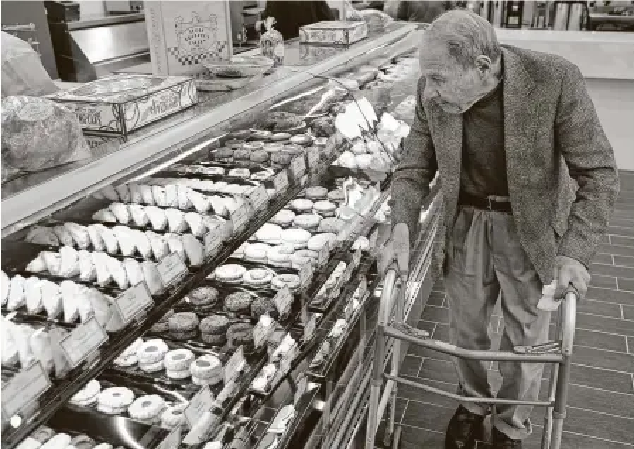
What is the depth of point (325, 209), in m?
3.275
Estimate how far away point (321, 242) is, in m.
2.984
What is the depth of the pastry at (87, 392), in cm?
203.5
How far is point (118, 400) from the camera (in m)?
2.016
